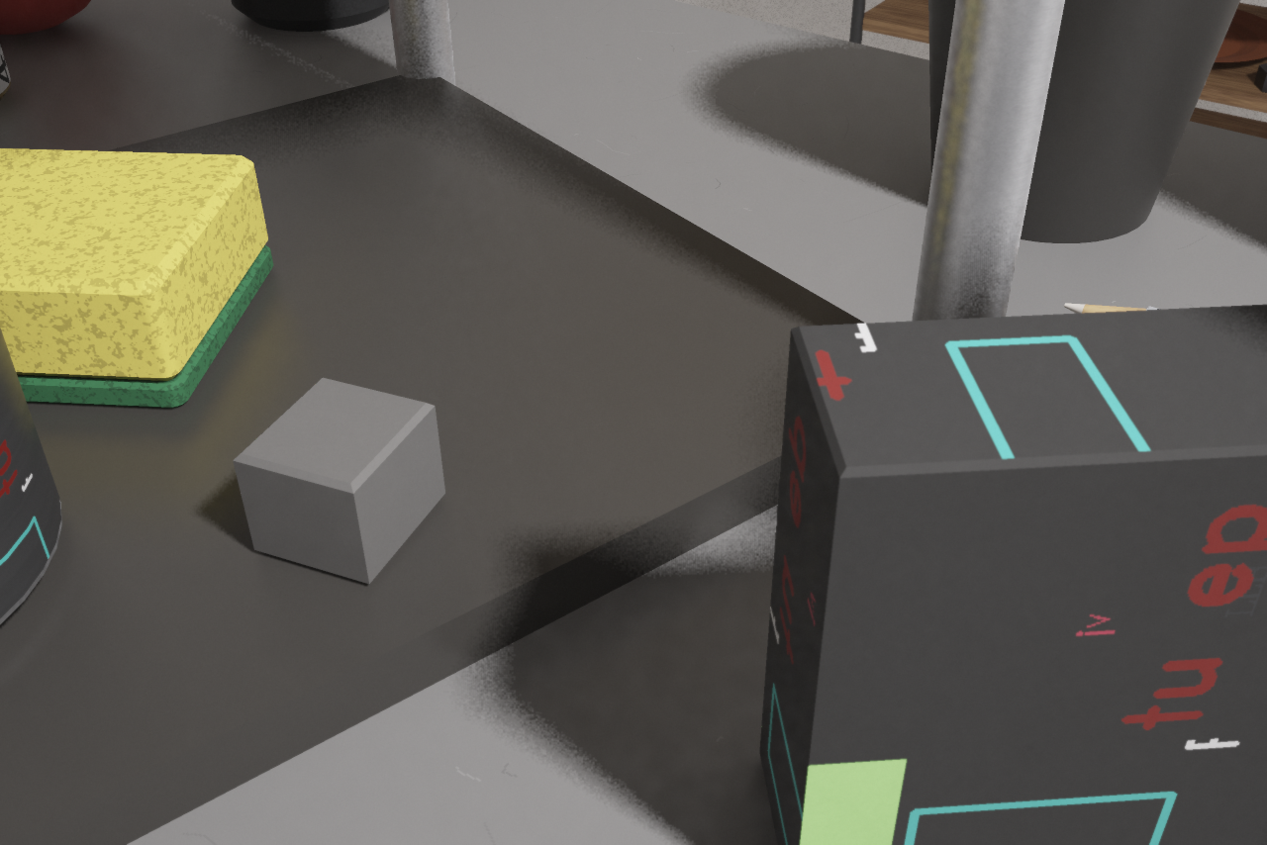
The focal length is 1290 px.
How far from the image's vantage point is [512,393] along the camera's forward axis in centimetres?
26.2

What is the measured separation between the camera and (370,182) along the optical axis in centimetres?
34.2

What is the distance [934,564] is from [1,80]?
0.38 m

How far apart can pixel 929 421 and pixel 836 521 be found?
0.050 feet

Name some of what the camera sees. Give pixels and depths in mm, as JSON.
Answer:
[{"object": "block", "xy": [341, 478], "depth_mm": 205}]

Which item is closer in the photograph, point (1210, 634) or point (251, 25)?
point (1210, 634)

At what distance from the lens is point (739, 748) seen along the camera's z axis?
203 mm

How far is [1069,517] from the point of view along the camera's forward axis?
13.8cm

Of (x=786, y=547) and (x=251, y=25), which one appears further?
(x=251, y=25)

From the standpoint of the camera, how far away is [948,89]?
0.752 feet

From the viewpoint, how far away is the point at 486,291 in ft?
0.97

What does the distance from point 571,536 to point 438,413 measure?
0.154 feet

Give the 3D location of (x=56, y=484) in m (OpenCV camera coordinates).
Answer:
(-0.107, 0.011, 0.239)

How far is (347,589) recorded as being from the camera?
0.707 ft

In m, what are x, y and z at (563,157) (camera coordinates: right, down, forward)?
(-0.019, -0.073, 0.353)

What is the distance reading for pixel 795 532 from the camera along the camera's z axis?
16.0 centimetres

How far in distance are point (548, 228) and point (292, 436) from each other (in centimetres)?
12.3

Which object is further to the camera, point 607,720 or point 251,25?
point 251,25
